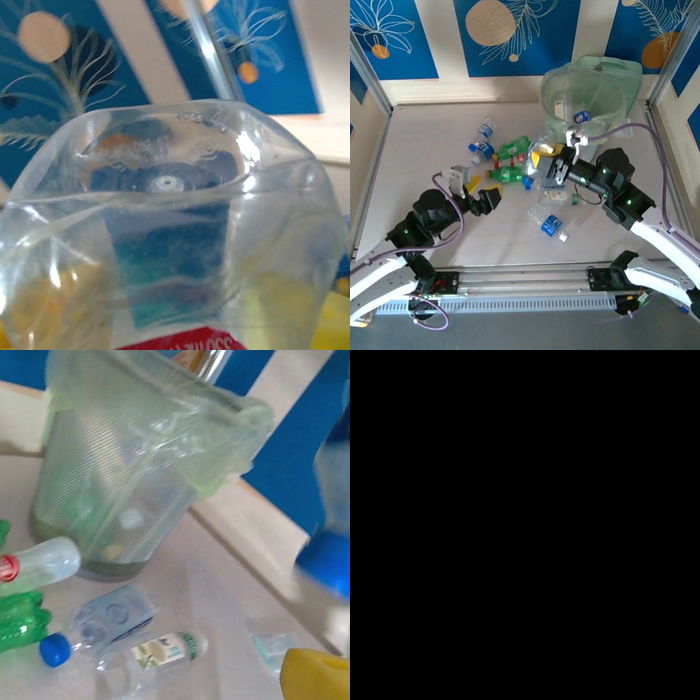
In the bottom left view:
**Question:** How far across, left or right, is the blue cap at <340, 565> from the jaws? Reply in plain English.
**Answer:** 8.7 cm right.

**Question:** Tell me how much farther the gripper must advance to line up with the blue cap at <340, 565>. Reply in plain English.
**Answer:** 4.9 cm forward.

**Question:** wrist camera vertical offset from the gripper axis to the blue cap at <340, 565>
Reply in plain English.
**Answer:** Offset is 0.7 cm up.

